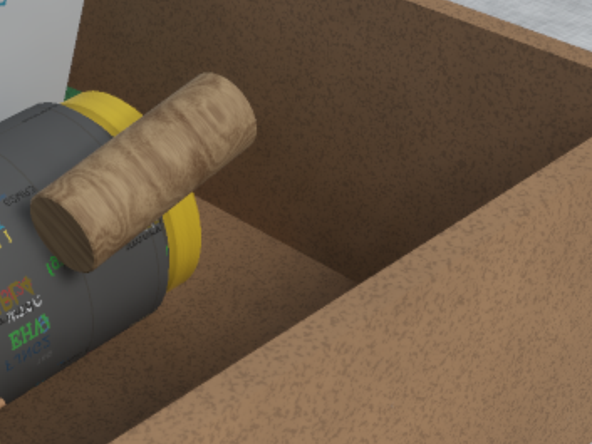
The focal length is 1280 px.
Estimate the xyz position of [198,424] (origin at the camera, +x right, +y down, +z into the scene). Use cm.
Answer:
(-1.9, 4.0, 24.7)

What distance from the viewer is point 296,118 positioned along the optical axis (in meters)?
0.478

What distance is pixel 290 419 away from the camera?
0.890 ft

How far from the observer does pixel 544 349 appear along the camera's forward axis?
360 mm

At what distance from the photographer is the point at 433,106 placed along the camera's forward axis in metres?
0.430

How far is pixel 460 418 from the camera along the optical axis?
1.106ft

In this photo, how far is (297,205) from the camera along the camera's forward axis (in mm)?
497

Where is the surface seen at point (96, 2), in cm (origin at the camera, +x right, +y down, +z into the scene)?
(-8.3, -9.1, 53.4)

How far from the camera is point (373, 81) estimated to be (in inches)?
17.51

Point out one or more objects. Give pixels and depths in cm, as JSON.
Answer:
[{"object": "cylinder", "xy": [143, 171], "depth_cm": 37.5}]

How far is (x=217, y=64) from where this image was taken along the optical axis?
497mm

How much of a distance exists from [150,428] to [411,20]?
216 millimetres
